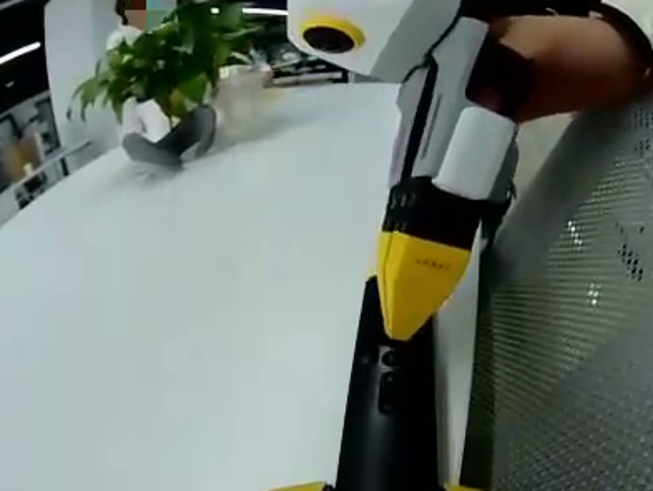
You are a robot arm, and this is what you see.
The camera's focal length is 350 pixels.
- Under 100 centimetres from the camera, the spot at pixel (x=137, y=137)? Reply YES or NO.
- YES
- What's the distance to the spot at pixel (x=489, y=157) from the camera position in centimeters?
- roughly 10.7 centimetres
- camera to the spot at pixel (x=379, y=62) distance pls
Give it in centimeters.
- roughly 15.0 centimetres
- If you stretched a string from the spot at pixel (x=474, y=87) straight to the spot at pixel (x=379, y=62), how long would it be in centimeters?
- roughly 6.0 centimetres
- Is the spot at pixel (x=334, y=165) farther from the camera than the spot at pixel (x=474, y=87)? Reply YES or NO.
- YES
- the depth at the spot at pixel (x=530, y=75) in centimeters?
- roughly 11.0 centimetres
- Report the point-to-point distance between the spot at pixel (x=160, y=120) and the spot at pixel (x=530, y=75). Give it in centimeters.
- roughly 66.4 centimetres
- So how far away from us is the spot at pixel (x=160, y=120) in this picture in centimeters?
- roughly 60.4 centimetres
